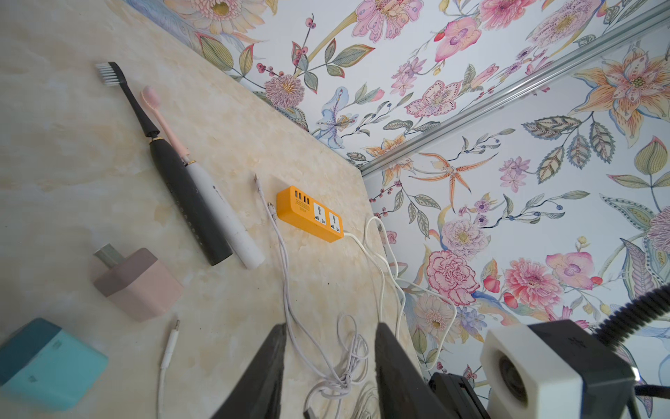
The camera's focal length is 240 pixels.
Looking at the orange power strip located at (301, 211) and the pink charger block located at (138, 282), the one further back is the orange power strip.
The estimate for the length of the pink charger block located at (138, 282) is 6 centimetres.
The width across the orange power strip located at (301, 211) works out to 6 centimetres.
